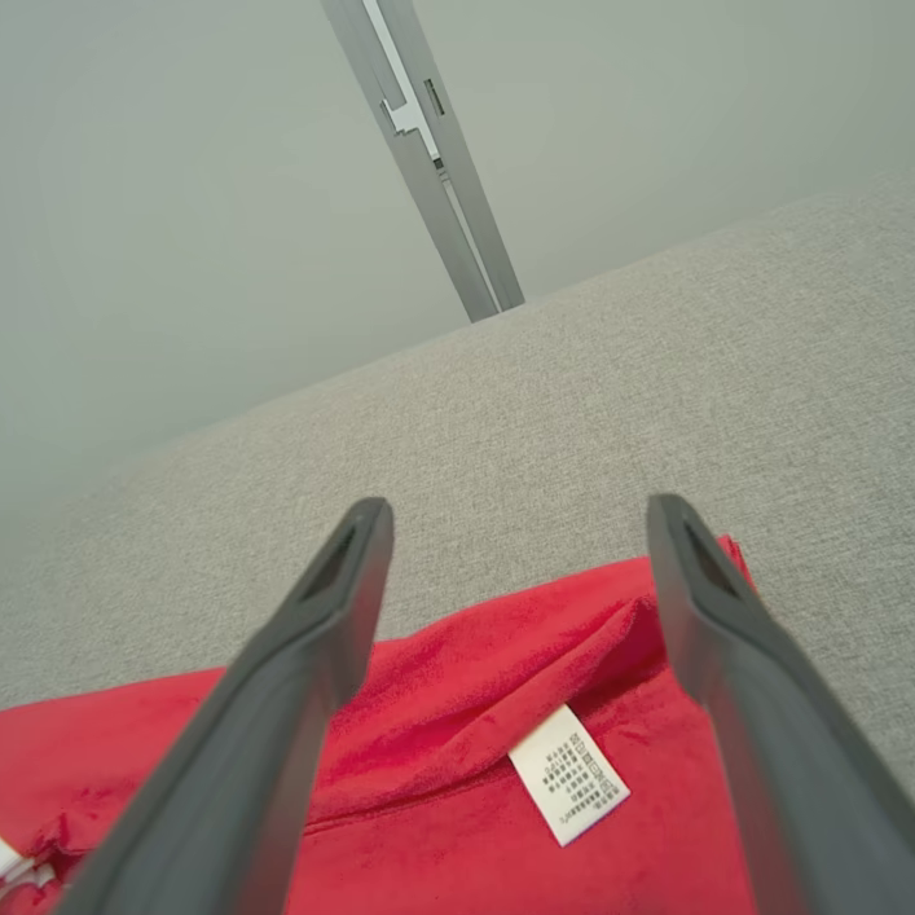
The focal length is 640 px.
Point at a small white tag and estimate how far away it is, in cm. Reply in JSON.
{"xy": [567, 774], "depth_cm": 19.2}
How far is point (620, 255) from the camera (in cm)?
76.8
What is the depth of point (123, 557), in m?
0.407
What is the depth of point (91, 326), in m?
0.803
